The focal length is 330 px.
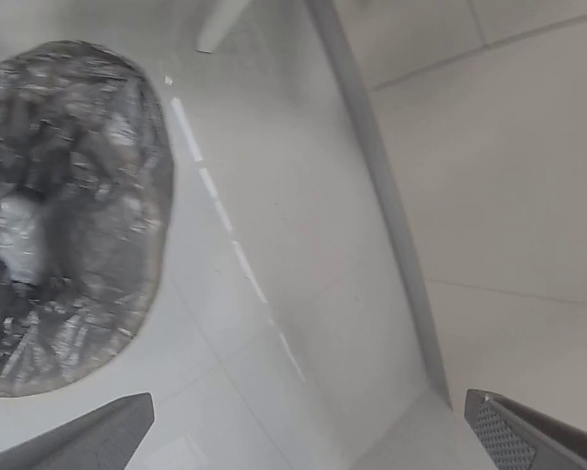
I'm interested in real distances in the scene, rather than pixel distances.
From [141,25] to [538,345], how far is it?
2.701 ft

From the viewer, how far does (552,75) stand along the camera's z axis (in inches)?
11.41

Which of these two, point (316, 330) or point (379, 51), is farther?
point (316, 330)

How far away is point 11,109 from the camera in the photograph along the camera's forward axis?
17.9cm

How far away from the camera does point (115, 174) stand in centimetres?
21.1

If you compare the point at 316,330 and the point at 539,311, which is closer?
the point at 539,311

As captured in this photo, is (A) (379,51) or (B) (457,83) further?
(A) (379,51)

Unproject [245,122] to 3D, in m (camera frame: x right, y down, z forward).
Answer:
(-0.082, -0.191, 0.542)

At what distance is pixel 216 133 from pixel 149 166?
1.031ft

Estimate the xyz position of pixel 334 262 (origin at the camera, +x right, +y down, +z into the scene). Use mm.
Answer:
(81, 55, 652)

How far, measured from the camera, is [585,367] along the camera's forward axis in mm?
385

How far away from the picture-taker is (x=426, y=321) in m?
0.758

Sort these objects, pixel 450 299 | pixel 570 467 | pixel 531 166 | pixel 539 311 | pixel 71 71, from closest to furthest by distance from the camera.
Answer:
pixel 570 467
pixel 71 71
pixel 531 166
pixel 539 311
pixel 450 299

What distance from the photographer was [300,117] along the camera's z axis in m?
0.598

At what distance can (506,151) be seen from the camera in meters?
0.380

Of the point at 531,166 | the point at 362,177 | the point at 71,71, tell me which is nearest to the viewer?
the point at 71,71

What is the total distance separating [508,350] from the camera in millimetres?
508

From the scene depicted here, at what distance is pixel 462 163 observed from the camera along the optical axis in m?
0.443

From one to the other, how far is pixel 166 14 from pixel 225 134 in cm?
22.8

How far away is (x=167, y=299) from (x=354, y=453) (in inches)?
23.49

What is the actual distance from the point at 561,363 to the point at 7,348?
700 mm

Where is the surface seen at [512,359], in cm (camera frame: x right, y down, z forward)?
(39.4, 22.5, 50.6)

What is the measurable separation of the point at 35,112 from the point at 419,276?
0.712m
